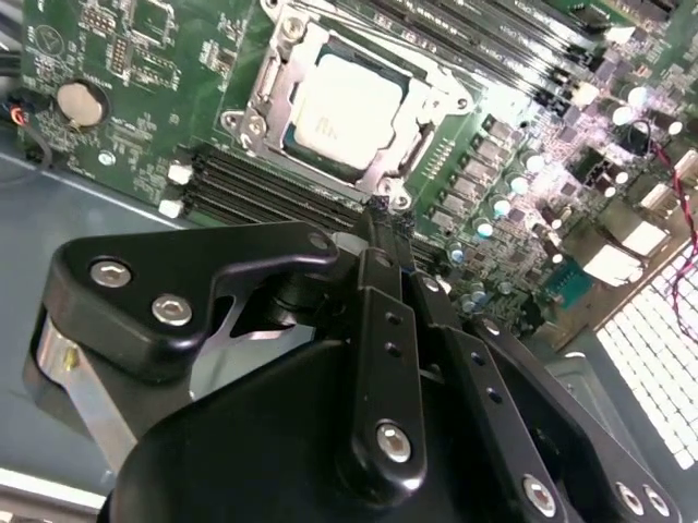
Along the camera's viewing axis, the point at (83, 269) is 0.070 metres out.
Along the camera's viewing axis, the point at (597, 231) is 0.217 metres out.
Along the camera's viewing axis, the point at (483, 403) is 0.079 metres out.
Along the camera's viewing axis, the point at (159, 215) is 0.232 metres out.
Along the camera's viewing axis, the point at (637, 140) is 0.194 metres out.
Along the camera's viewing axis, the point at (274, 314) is 0.108 metres out.
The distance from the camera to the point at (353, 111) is 0.195 metres.
